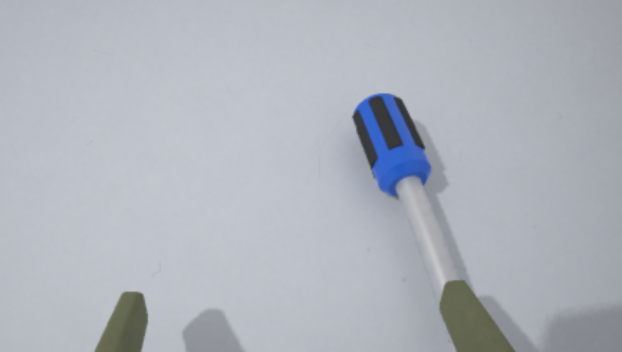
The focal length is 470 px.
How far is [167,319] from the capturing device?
0.465 ft

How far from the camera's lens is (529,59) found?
258 millimetres

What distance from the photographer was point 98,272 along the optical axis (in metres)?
0.148

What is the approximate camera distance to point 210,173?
0.589ft

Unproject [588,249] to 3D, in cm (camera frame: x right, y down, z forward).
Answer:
(12.3, 3.0, 18.0)

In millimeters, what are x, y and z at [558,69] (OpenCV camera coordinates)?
(154, -66, 258)

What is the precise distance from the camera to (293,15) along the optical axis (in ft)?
0.827

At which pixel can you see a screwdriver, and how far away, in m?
[405, 180], 0.168 m

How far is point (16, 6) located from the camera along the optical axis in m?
0.243

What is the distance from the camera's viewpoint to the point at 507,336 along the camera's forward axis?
15.2cm

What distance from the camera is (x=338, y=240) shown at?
0.168m
